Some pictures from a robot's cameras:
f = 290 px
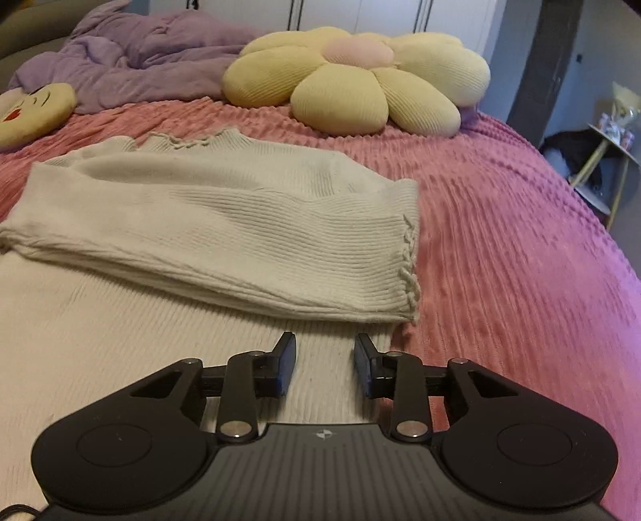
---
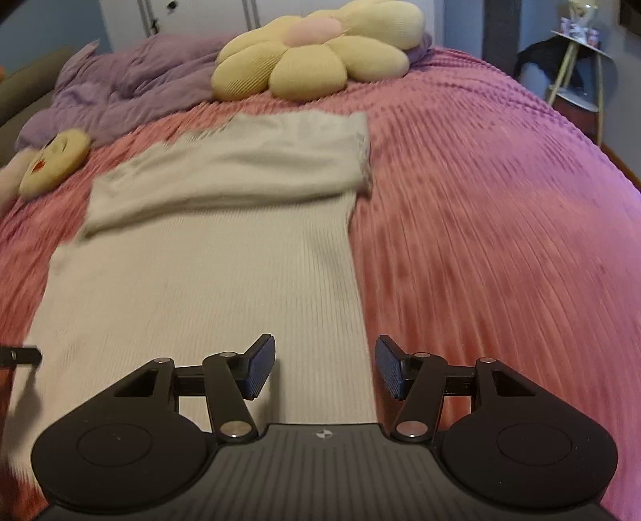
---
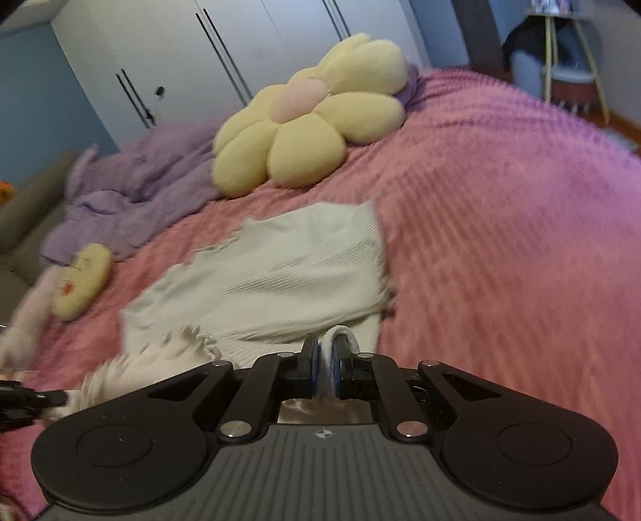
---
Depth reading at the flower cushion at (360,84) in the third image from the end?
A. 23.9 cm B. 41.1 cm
B

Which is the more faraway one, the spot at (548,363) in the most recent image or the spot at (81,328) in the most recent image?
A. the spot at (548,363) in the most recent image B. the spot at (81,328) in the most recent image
B

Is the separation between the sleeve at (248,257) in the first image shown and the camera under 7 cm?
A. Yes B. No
B

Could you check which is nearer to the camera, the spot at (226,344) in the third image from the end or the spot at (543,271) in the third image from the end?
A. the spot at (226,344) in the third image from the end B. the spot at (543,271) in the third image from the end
A

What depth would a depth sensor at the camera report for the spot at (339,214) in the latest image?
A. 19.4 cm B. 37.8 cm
B

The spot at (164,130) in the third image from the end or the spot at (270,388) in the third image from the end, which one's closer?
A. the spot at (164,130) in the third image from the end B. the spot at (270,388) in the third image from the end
B

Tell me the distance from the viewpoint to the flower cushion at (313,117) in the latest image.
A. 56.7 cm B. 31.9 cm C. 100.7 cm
A

